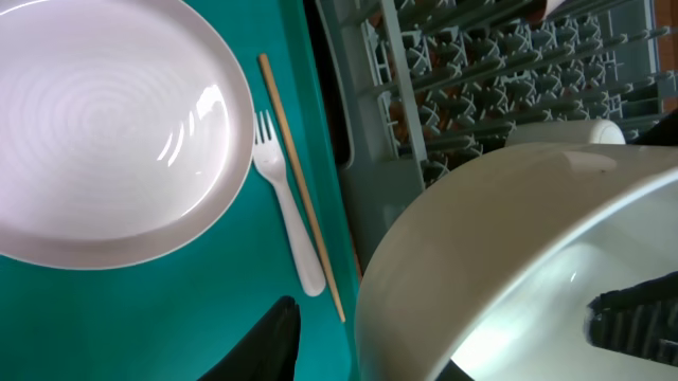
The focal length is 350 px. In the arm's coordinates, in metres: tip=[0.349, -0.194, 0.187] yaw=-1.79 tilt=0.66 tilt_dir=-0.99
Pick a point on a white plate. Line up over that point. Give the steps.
White plate: pixel (128, 109)
Where the gripper would land: (220, 233)
Gap right in the picture ~ -0.061 m
Gap up in the picture ~ 0.087 m
Picture right, in the arm's axes = (cos(yaw), sin(yaw)) = (cos(-1.79), sin(-1.79)) = (-0.217, -0.976)
Picture up, in the arm's axes = (-sin(yaw), cos(yaw)) = (0.976, -0.217)
Move = gap right * picture right + gap up * picture up = -0.061 * (-0.217, -0.976) + 0.087 * (0.976, -0.217) = (0.098, 0.041) m
New position = tip + move = (0.349, -0.194) + (0.098, 0.041) = (0.447, -0.153) m
Distance to move = sqrt(0.098**2 + 0.041**2) = 0.106 m
Already lined up (within 0.02 m)? 0.106 >= 0.02, so no
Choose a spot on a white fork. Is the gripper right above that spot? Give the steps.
White fork: pixel (269, 158)
Where the gripper would land: (220, 233)
Gap right in the picture ~ 0.036 m
Gap up in the picture ~ 0.058 m
Picture right, in the arm's axes = (cos(yaw), sin(yaw)) = (cos(-1.79), sin(-1.79)) = (-0.217, -0.976)
Picture up, in the arm's axes = (-sin(yaw), cos(yaw)) = (0.976, -0.217)
Move = gap right * picture right + gap up * picture up = 0.036 * (-0.217, -0.976) + 0.058 * (0.976, -0.217) = (0.049, -0.048) m
New position = tip + move = (0.349, -0.194) + (0.049, -0.048) = (0.398, -0.242) m
Distance to move = sqrt(0.049**2 + (-0.048)**2) = 0.069 m
Lined up (within 0.02 m)? 0.069 >= 0.02, so no
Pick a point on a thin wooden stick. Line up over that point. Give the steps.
Thin wooden stick: pixel (265, 62)
Where the gripper would land: (220, 233)
Gap right in the picture ~ 0.032 m
Gap up in the picture ~ 0.134 m
Picture right, in the arm's axes = (cos(yaw), sin(yaw)) = (cos(-1.79), sin(-1.79)) = (-0.217, -0.976)
Picture up, in the arm's axes = (-sin(yaw), cos(yaw)) = (0.976, -0.217)
Move = gap right * picture right + gap up * picture up = 0.032 * (-0.217, -0.976) + 0.134 * (0.976, -0.217) = (0.124, -0.060) m
New position = tip + move = (0.349, -0.194) + (0.124, -0.060) = (0.473, -0.254) m
Distance to move = sqrt(0.124**2 + (-0.060)**2) = 0.138 m
Already lined up (within 0.02 m)? 0.138 >= 0.02, so no
